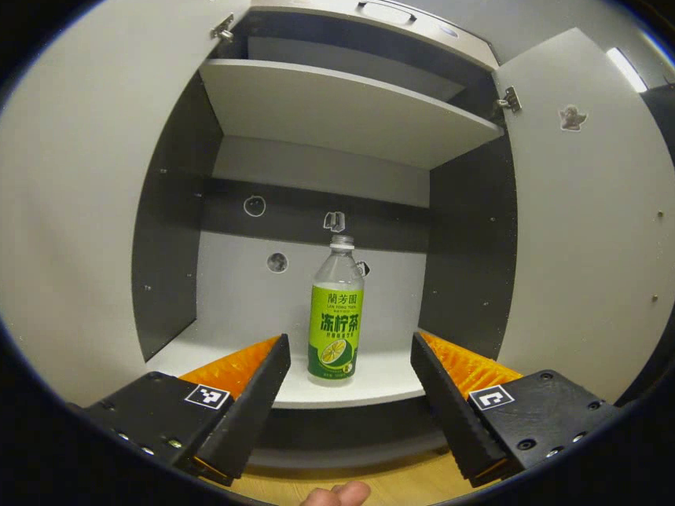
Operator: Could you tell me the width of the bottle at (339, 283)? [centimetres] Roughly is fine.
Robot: 5 centimetres
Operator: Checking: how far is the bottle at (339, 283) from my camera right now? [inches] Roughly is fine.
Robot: 10 inches
